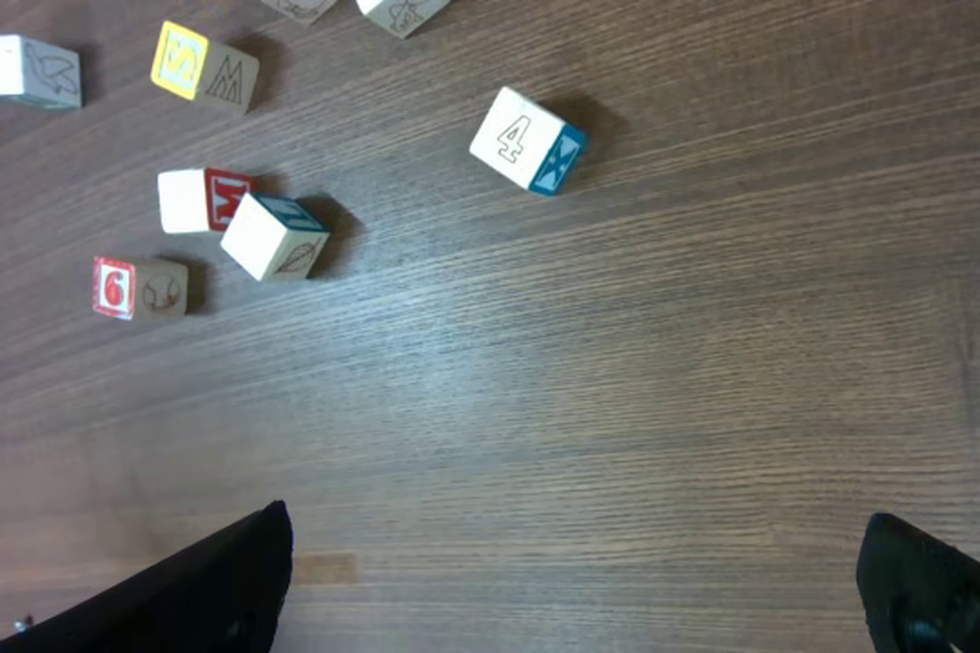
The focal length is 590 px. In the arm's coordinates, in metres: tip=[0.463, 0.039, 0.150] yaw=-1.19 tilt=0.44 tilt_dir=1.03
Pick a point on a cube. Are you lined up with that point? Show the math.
Cube: pixel (39, 64)
Spot straight below the gripper: (681, 378)
Gap right in the picture ~ -0.345 m
Gap up in the picture ~ 0.154 m
Picture right, in the arm's axes = (cos(yaw), sin(yaw)) = (cos(-1.19), sin(-1.19)) = (0.372, -0.928)
Picture up, in the arm's axes = (-sin(yaw), cos(yaw)) = (0.928, 0.372)
Move = gap right * picture right + gap up * picture up = -0.345 * (0.372, -0.928) + 0.154 * (0.928, 0.372) = (0.015, 0.377) m
Goal = tip + move = (0.463, 0.039) + (0.015, 0.377) = (0.478, 0.416) m
Distance to move = sqrt(0.015**2 + 0.377**2) = 0.377 m
Lined up (within 0.02 m)? 0.377 >= 0.02, so no
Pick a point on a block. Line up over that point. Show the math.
Block: pixel (527, 144)
Spot straight below the gripper: (681, 378)
Gap right in the picture ~ -0.058 m
Gap up in the picture ~ 0.093 m
Picture right, in the arm's axes = (cos(yaw), sin(yaw)) = (cos(-1.19), sin(-1.19)) = (0.372, -0.928)
Picture up, in the arm's axes = (-sin(yaw), cos(yaw)) = (0.928, 0.372)
Move = gap right * picture right + gap up * picture up = -0.058 * (0.372, -0.928) + 0.093 * (0.928, 0.372) = (0.065, 0.088) m
Goal = tip + move = (0.463, 0.039) + (0.065, 0.088) = (0.528, 0.127) m
Distance to move = sqrt(0.065**2 + 0.088**2) = 0.109 m
Lined up already (within 0.02 m)? 0.109 >= 0.02, so no
